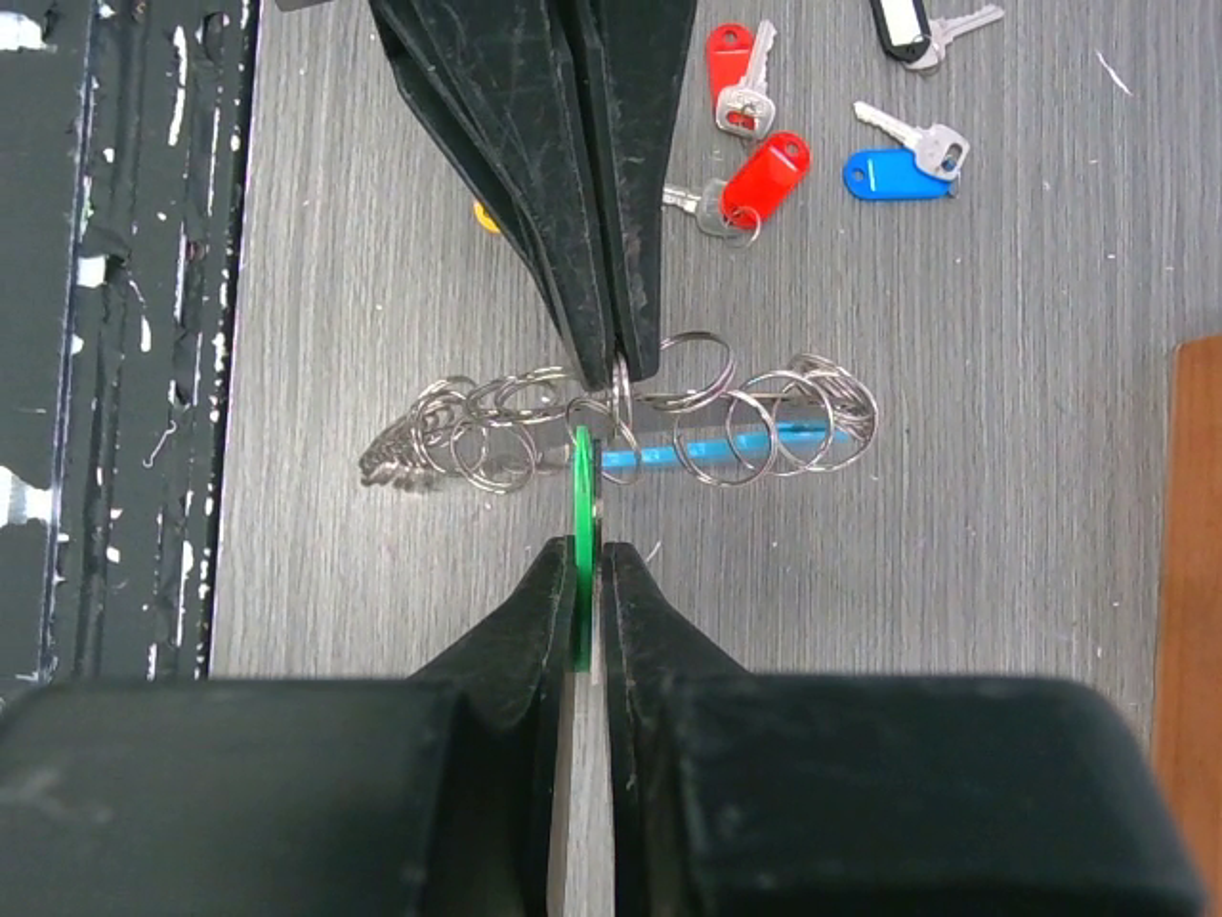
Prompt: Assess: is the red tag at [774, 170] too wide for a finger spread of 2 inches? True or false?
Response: false

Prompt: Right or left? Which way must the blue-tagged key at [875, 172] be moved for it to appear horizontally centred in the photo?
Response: left

